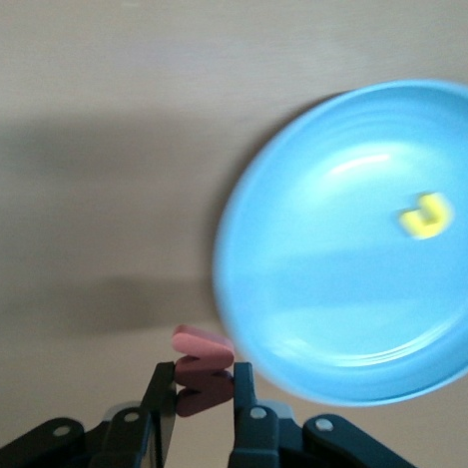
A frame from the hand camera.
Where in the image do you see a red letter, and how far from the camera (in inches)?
204,349, 5.7 inches
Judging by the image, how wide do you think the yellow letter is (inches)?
0.8
